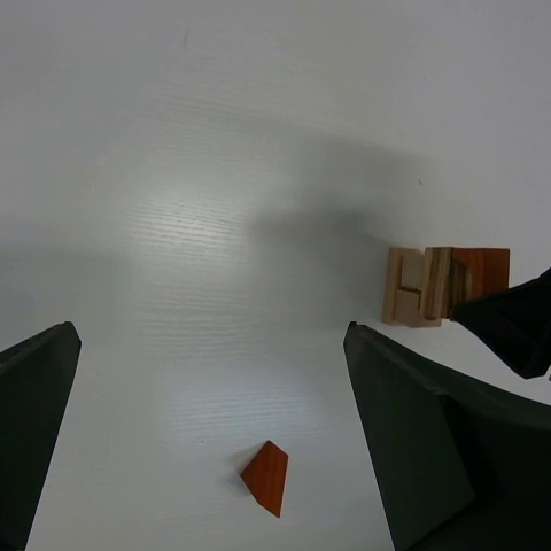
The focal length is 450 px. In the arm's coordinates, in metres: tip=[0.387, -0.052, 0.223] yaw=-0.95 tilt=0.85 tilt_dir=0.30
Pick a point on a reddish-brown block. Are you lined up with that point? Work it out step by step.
Reddish-brown block: pixel (264, 475)
Where the gripper would land, going straight down: (126, 279)
Gap right in the image ≈ 0.115 m
Gap up in the image ≈ -0.177 m
Image right, in the arm's axes = (cos(yaw), sin(yaw)) = (cos(-0.95), sin(-0.95)) = (0.582, -0.813)
Image up, in the arm's axes = (-sin(yaw), cos(yaw)) = (0.813, 0.582)
Move = gap right × image right + gap up × image up = 0.115 × (0.582, -0.813) + (-0.177) × (0.813, 0.582) = (-0.077, -0.197) m
New position = tip + move = (0.387, -0.052) + (-0.077, -0.197) = (0.310, -0.249) m
Distance to move = √((-0.077)² + (-0.197)²) = 0.212 m
Lined up (within 0.02 m)? 0.212 ≥ 0.02, so no
